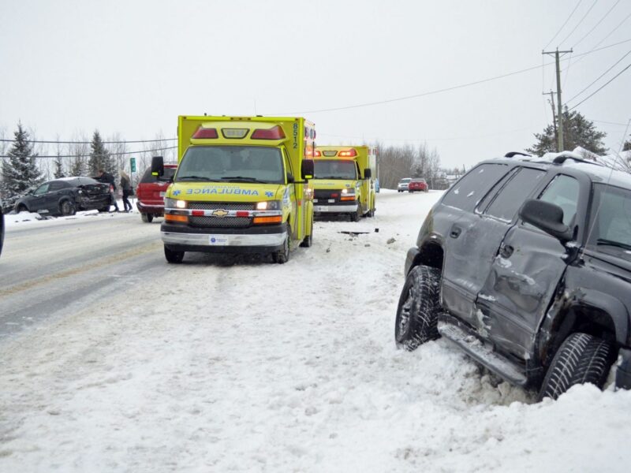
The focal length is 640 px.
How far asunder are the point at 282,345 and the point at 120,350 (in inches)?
55.5

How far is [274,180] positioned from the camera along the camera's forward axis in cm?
1136

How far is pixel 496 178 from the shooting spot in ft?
16.9

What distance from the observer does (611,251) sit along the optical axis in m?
3.58

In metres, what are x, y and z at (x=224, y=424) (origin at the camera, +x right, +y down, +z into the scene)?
(-0.56, 1.16, 3.95)

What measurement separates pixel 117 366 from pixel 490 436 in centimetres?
303

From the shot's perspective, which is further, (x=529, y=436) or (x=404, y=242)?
(x=404, y=242)

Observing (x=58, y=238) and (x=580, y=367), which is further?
(x=58, y=238)

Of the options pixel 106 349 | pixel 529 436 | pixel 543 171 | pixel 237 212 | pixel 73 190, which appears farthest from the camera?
pixel 73 190

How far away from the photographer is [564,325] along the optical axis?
352cm

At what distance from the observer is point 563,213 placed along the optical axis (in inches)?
154

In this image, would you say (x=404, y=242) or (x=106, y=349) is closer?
(x=106, y=349)

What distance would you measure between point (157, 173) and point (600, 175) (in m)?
9.09

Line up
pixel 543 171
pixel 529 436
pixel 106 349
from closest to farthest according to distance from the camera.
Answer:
pixel 529 436, pixel 543 171, pixel 106 349

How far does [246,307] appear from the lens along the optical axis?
7504 mm

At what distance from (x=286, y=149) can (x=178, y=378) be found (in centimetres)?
807

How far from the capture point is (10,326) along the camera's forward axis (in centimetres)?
631

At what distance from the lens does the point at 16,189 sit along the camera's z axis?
53.0 metres

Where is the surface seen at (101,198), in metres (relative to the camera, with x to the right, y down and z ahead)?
(-9.50, -1.70, 28.47)

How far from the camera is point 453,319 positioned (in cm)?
484

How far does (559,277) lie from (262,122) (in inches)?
366

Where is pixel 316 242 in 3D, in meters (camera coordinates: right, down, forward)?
(0.03, 0.14, 15.30)

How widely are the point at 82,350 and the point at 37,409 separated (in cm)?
143
